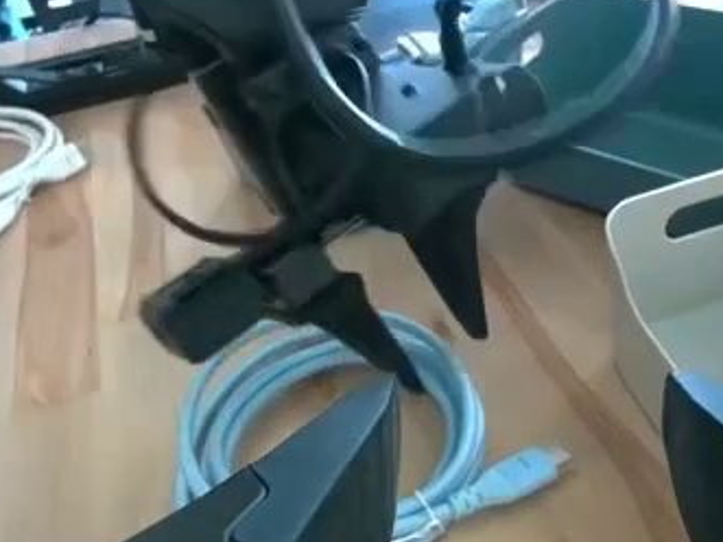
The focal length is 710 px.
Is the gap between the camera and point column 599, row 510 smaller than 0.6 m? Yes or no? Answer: yes
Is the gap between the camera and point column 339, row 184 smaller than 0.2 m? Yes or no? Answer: no
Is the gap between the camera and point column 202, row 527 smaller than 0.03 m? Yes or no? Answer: no
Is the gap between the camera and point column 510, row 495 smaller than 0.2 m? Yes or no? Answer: no
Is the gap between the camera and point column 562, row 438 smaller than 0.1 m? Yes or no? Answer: no
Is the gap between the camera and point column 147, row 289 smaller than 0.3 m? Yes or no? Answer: no
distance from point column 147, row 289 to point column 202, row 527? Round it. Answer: 0.39 m
